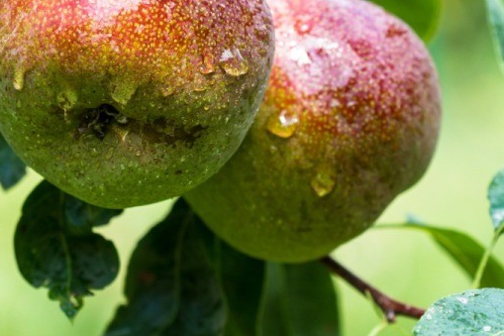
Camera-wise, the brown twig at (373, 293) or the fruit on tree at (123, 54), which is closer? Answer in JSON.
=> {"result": "fruit on tree"}
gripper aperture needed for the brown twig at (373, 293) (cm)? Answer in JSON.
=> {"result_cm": 0.3}
